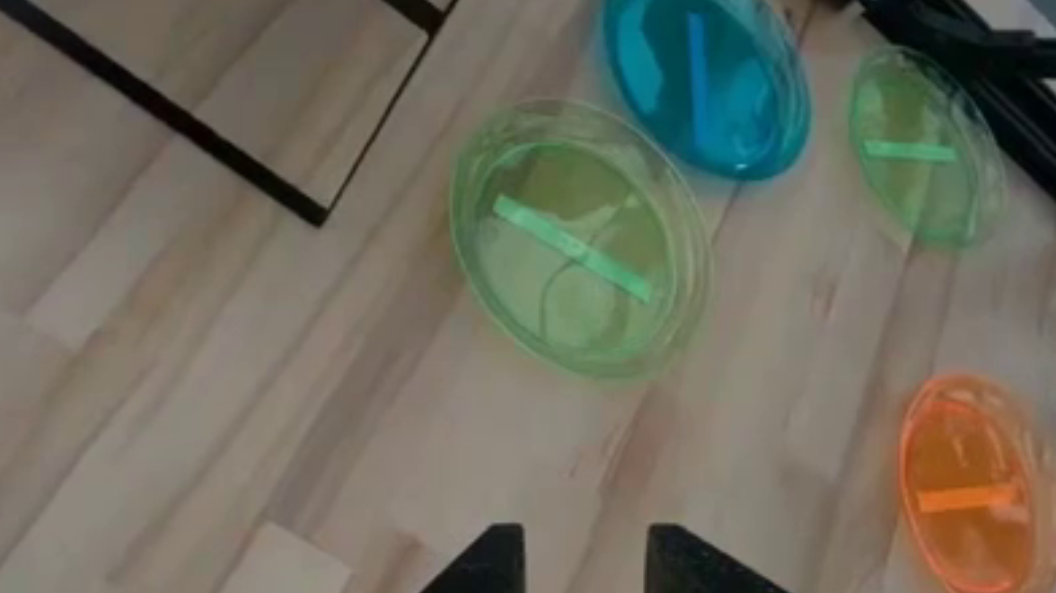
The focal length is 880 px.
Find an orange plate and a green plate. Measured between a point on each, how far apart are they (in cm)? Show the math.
Orange plate: pixel (979, 491), depth ≈ 56.2 cm
Green plate: pixel (577, 233), depth ≈ 46.5 cm
Difference across the image ≈ 30.4 cm
Depth difference = 56.2 - 46.5 = 9.7 cm
Total distance = √(difference across the image² + depth difference²) = √(30.4² + 9.7²) = 31.9 cm
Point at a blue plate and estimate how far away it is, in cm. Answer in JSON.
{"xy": [696, 39], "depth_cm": 54.1}
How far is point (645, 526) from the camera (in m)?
0.440
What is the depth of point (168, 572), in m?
0.334
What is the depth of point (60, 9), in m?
0.366
